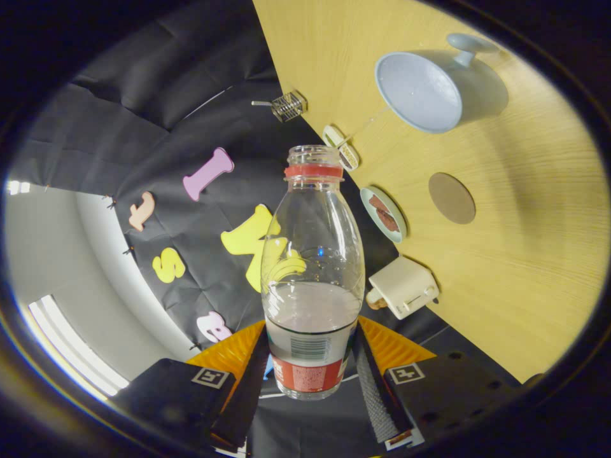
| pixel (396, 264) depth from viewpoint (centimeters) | 60.6 |
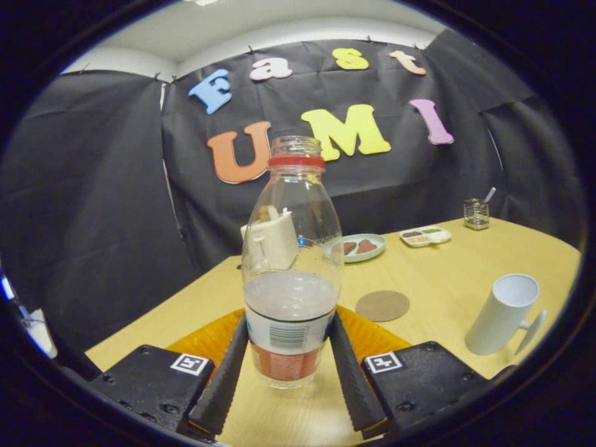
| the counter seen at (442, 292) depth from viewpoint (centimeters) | 26.1 |
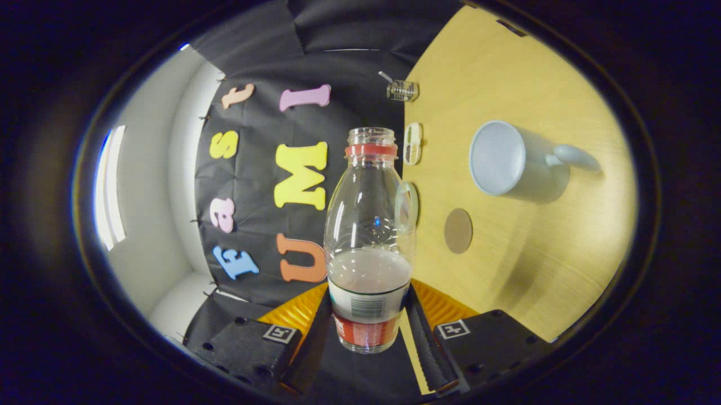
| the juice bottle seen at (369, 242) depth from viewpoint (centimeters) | 9.8 |
